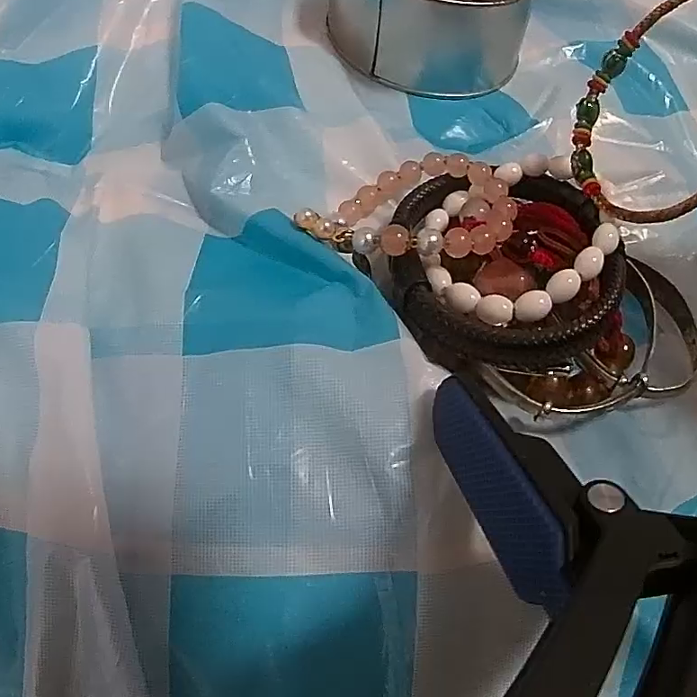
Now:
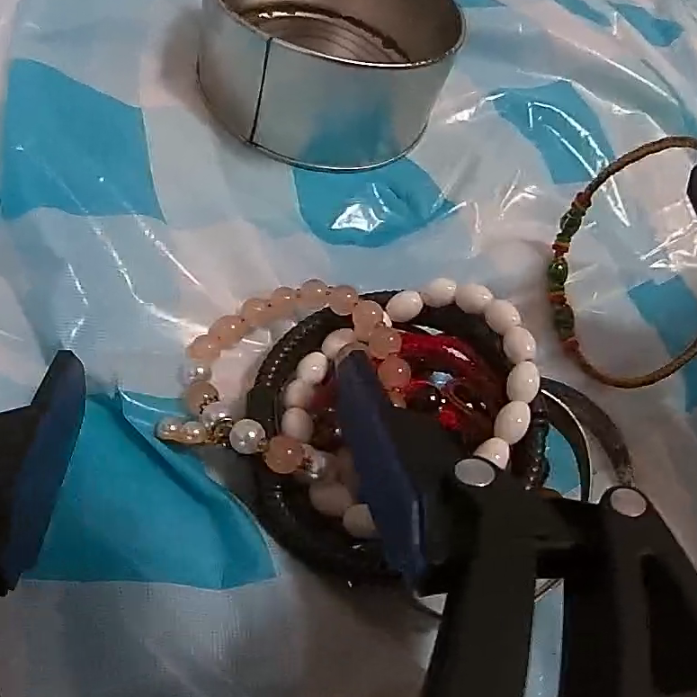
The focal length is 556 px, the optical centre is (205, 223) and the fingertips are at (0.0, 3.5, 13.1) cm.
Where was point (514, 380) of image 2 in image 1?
[597, 235]
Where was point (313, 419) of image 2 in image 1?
[439, 252]
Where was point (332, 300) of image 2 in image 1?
[449, 167]
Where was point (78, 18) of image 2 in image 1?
out of view
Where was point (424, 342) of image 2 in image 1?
[522, 207]
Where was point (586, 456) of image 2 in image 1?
[653, 306]
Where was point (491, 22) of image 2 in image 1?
out of view
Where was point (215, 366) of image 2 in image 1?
[358, 223]
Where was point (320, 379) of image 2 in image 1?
[443, 228]
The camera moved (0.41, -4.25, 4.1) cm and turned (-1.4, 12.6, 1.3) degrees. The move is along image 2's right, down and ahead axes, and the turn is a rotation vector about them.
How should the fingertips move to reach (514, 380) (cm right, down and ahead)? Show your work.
In image 1: (597, 235)
Lens distortion: too large to triangulate
Depth ≈ 11.2 cm
Right of the camera ≈ 7.3 cm
Down from the camera ≈ 3.7 cm
From the fingertips = (right, down, depth) − fingertips = (7.3, 3.7, 11.2) − (0.0, 3.5, 13.1) = (7.3, 0.2, -1.9) cm
Would the fingertips close on that exact spot? no
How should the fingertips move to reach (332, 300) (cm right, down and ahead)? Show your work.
In image 1: (449, 167)
Lens distortion: large, but it mostly cancels out here
With the camera's turn undone = (449, 167) rotated by (1.4, -12.6, -1.3) degrees = (313, 154)
Disparity in y = 154 − 300 = -146 px
Pixels from centre = 154 − 223 = -69 px
Depth = (focal length × move down − pixels from centre × move ahead) / disparity = (556 × (-4.25) − (-69) × 4.1) / (-146) = (-2363 − (-282.9)) / (-146) = -2080.1 / (-146) = 14.2 cm
Right of the camera = (x − centre x) × depth / focal length = (332 − 205) × 14.2 / 556 = 3.2 cm
Down from the camera = (y − centre y) × depth / focal length = (300 − 223) × 14.2 / 556 = 2.0 cm
From the fingertips = (right, down, depth) − fingertips = (3.2, 2.0, 14.2) − (0.0, 3.5, 13.1) = (3.2, -1.5, 1.1) cm
Would the fingertips close on that exact spot? maybe
